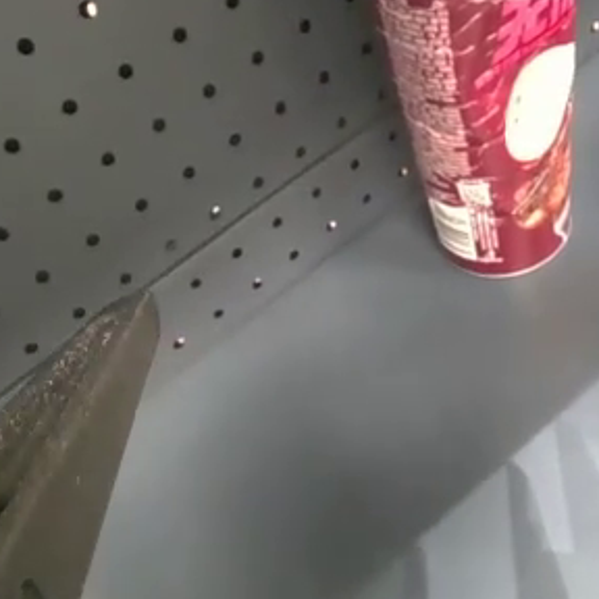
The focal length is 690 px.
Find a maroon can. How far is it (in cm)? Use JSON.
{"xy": [481, 30], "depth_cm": 23.2}
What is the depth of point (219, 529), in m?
0.297
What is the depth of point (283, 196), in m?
0.328
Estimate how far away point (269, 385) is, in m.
0.333
